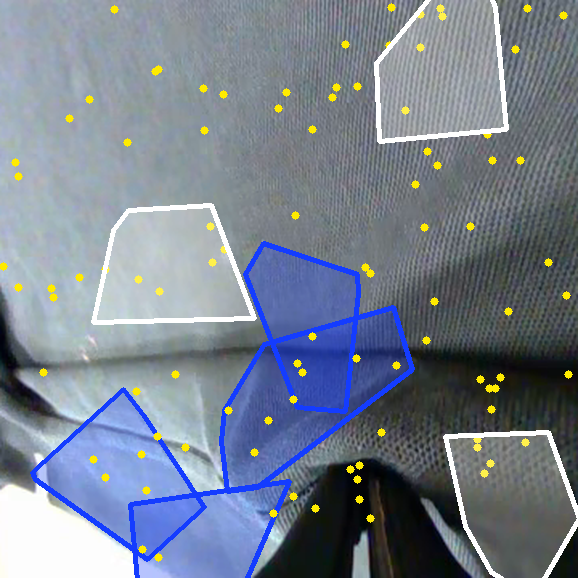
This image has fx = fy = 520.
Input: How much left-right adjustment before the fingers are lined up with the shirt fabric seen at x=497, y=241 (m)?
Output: Right 0.021 m
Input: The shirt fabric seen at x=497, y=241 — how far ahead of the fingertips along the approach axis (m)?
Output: About 0.006 m
